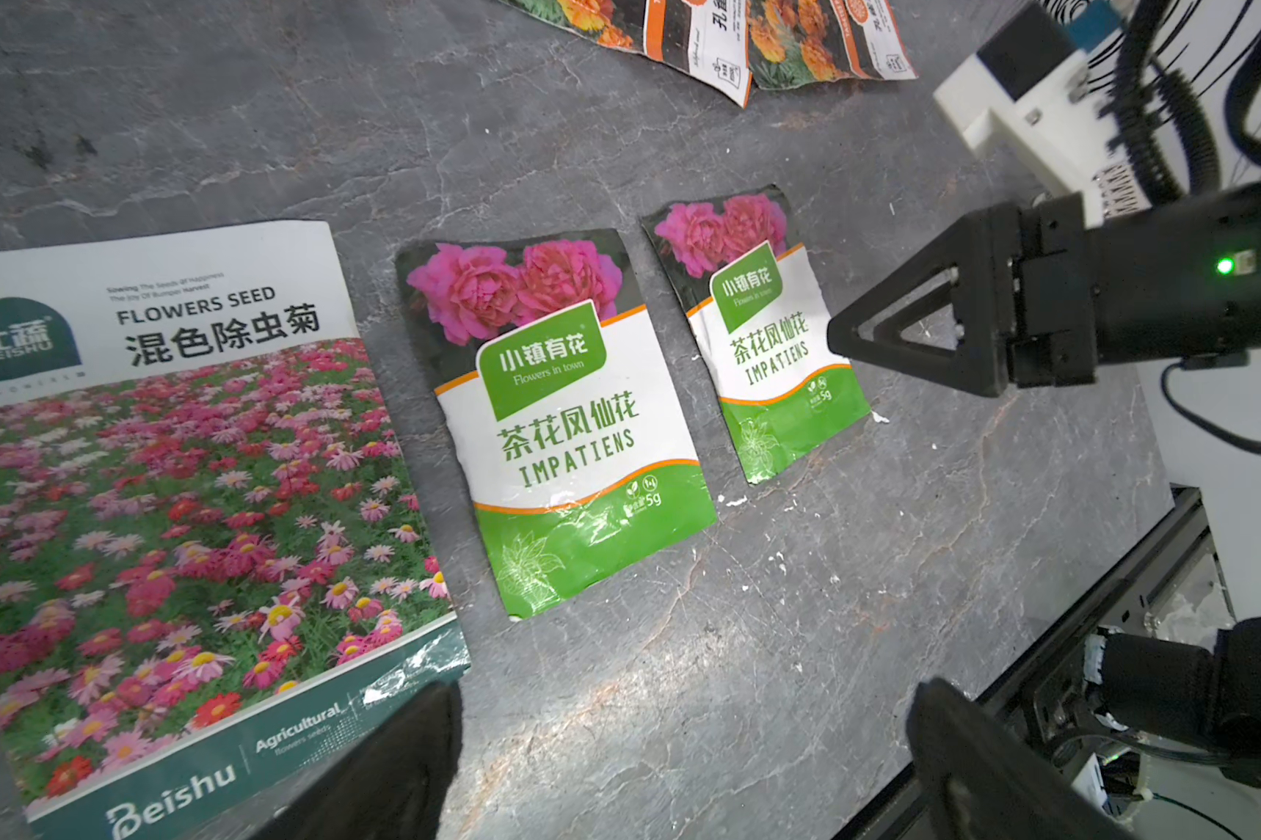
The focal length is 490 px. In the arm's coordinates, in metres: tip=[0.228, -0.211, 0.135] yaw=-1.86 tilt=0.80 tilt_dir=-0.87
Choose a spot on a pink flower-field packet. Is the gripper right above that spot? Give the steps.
Pink flower-field packet: pixel (190, 496)
Going straight down, the gripper lands at: (532, 597)
Error right in the picture ≈ -0.109 m
Error up in the picture ≈ 0.037 m
Picture right, in the arm's axes = (cos(yaw), sin(yaw)) = (cos(-1.86), sin(-1.86)) = (-0.285, -0.958)
Picture up, in the arm's axes = (-sin(yaw), cos(yaw)) = (0.958, -0.285)
Move = error right * picture right + error up * picture up = -0.109 * (-0.285, -0.958) + 0.037 * (0.958, -0.285) = (0.067, 0.094) m
New position = tip + move = (0.228, -0.211) + (0.067, 0.094) = (0.295, -0.117) m
Distance to move = sqrt(0.067^2 + 0.094^2) = 0.115 m
Lined up (within 0.02 m)? 0.115 >= 0.02, so no
